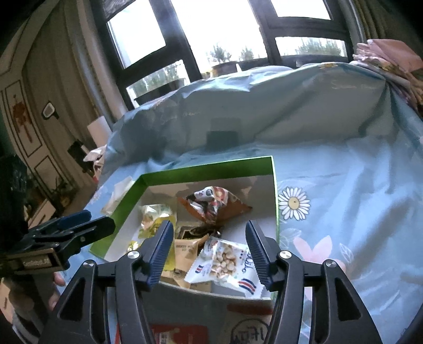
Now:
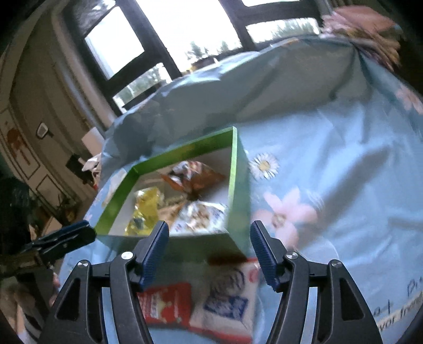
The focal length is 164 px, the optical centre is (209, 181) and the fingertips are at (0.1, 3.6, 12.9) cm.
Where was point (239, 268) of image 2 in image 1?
[264, 320]
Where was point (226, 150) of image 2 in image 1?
[256, 178]
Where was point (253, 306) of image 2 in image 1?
out of view
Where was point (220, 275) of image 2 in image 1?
[242, 324]
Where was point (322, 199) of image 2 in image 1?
[352, 254]
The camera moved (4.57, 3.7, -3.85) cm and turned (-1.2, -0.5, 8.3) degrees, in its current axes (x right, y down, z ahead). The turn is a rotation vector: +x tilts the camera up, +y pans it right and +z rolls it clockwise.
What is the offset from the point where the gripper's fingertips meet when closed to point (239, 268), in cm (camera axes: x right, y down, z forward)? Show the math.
Same point in image 1: (264, 320)
Lens distortion: too large to triangulate
Depth ≈ 15.6 cm
Right of the camera ≈ 3.1 cm
Down from the camera ≈ 9.4 cm
Offset = (right, down, depth) − fingertips = (3.1, 9.4, 15.6) − (0.1, 3.6, 12.9) = (3.0, 5.8, 2.7) cm
Between the fingers? no
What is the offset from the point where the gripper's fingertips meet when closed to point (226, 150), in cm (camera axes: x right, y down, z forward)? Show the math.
Same point in image 1: (256, 178)
Lens distortion: small
With the camera's turn undone = (256, 178) rotated by (1.2, 0.5, -8.3) degrees = (256, 168)
Shift in x = 256 − 226 = 30 px
Pixels from centre = 256 − 209 = 47 px
Depth = (focal length × move right − pixels from centre × move ahead) ÷ shift = (164 × 4.57 − 47 × (-3.85)) ÷ 30 = (749.48 − (-180.95)) ÷ 30 = 930.43 ÷ 30 = 31.0 cm
Right of the camera = (x − centre x) × depth ÷ focal length = (226 − 209) × 31.0 ÷ 164 = 3.2 cm
Down from the camera = (y − centre y) × depth ÷ focal length = (150 − 181) × 31.0 ÷ 164 = -5.9 cm
Offset = (right, down, depth) − fingertips = (3.2, -5.9, 31.0) − (0.1, 3.6, 12.9) = (3.1, -9.5, 18.1) cm
Between the fingers? no
